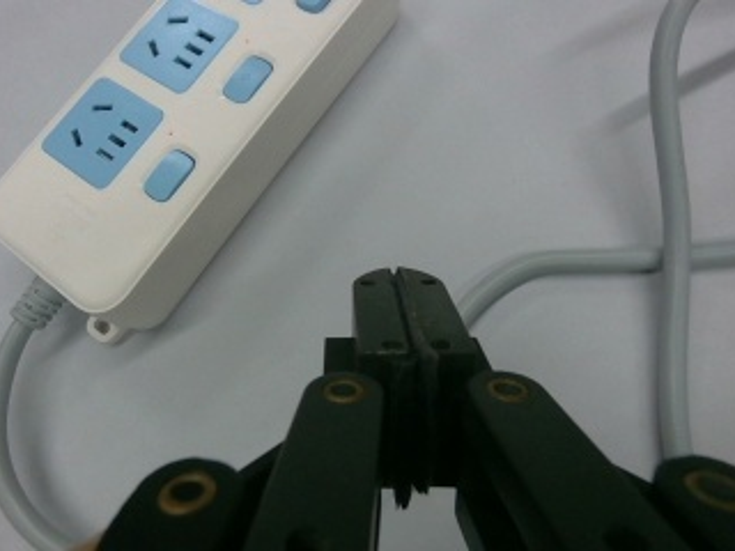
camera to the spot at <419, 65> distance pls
195 mm
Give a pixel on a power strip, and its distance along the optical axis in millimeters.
<189, 138>, 161 mm
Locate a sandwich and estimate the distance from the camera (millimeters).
not in this picture
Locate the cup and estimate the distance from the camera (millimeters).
no cup in this image
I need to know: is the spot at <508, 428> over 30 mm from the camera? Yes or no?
yes
